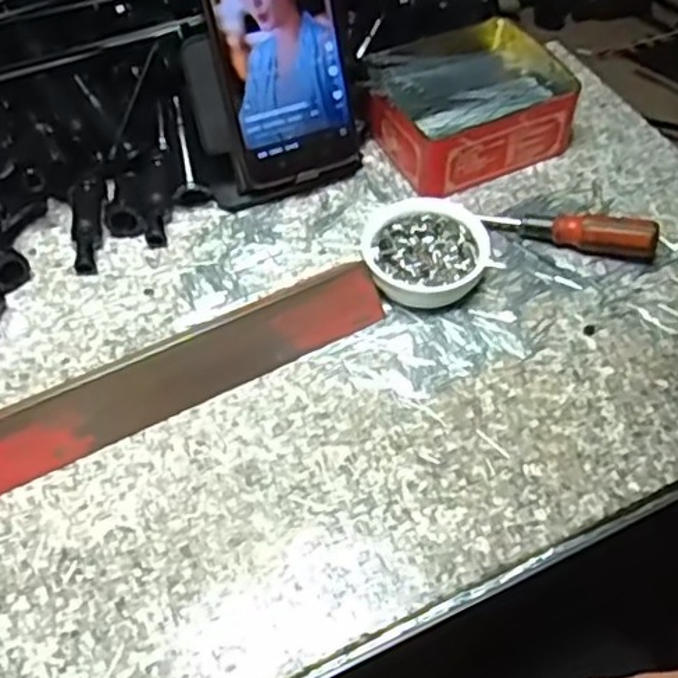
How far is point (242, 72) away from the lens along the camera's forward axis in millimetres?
481

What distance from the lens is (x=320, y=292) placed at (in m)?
0.46

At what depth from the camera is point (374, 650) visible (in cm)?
35.1

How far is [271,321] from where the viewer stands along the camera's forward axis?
1.478 feet

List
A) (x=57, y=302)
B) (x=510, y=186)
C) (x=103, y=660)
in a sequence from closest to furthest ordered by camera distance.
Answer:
(x=103, y=660), (x=57, y=302), (x=510, y=186)

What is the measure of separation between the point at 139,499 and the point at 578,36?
56.0 centimetres

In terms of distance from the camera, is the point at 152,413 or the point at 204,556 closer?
the point at 204,556

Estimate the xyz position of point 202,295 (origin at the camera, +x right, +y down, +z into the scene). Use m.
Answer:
(-0.082, -0.026, 0.483)

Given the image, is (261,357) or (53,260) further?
(53,260)

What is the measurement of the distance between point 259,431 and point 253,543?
0.06 metres

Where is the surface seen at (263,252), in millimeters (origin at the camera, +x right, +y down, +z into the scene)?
(-47, -54, 505)

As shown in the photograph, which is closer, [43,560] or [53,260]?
[43,560]

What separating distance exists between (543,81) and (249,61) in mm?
216

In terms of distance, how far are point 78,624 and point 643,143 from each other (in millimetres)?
476

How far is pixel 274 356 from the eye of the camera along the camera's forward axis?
44.8cm

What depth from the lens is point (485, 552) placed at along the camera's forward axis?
14.79 inches

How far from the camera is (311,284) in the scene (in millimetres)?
461

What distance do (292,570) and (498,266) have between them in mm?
230

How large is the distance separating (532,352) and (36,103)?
0.35 metres

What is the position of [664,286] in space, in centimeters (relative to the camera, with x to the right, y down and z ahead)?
(19.8, -3.1, 48.0)

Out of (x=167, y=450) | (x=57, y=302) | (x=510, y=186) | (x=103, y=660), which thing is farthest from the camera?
(x=510, y=186)

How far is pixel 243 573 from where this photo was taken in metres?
0.37

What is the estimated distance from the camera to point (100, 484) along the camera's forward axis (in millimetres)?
405
